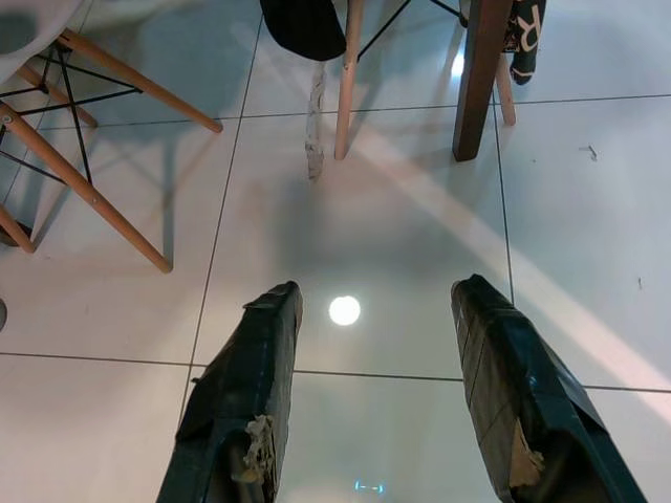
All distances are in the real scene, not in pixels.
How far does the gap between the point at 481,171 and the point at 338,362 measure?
0.441 m

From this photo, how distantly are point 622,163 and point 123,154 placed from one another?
1.016 meters

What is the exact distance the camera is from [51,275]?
33.98 inches

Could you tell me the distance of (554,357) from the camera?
0.237 feet

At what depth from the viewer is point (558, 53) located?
2.867 feet

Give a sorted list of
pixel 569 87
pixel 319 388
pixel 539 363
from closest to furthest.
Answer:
pixel 539 363 < pixel 319 388 < pixel 569 87

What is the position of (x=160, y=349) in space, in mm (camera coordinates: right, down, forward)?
(-319, 188, 772)

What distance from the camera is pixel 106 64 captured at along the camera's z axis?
0.704m

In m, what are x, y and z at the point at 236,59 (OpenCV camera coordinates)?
(-0.239, -0.448, 1.016)

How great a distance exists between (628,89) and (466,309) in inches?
37.68

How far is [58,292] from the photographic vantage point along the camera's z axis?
847mm

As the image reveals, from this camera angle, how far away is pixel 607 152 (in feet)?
2.559

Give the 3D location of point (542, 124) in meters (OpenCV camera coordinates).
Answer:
(0.398, -0.236, 0.819)

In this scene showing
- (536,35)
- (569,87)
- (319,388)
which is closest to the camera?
(536,35)

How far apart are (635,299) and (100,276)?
0.960 meters

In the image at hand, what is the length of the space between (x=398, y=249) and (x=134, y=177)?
23.36 inches

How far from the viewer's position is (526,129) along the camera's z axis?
82.0 centimetres

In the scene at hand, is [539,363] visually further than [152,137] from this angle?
No

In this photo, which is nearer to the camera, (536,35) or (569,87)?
(536,35)

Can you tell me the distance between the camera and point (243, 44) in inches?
40.67

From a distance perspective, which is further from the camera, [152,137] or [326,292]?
[152,137]

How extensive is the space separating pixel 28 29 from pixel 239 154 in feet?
1.367

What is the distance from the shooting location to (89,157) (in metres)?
0.967
